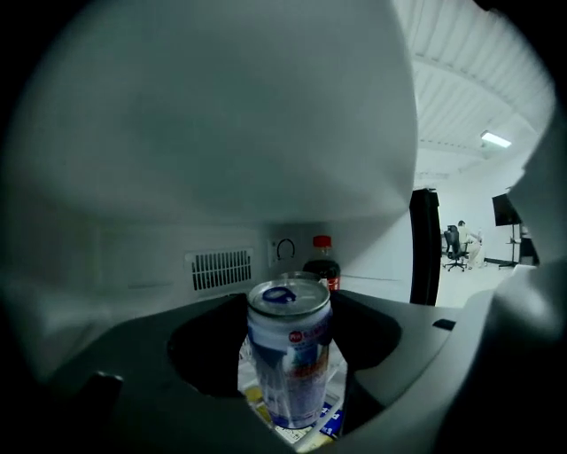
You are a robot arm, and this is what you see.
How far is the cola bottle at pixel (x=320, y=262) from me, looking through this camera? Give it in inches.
about 7.9 in

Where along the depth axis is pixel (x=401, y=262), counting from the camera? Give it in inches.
about 6.4 in

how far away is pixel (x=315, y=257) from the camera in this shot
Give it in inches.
about 8.3 in

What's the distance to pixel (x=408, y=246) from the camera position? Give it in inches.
about 6.1 in

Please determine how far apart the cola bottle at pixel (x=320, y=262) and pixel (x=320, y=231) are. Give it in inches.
about 2.5 in

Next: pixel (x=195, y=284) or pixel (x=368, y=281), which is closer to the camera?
pixel (x=195, y=284)

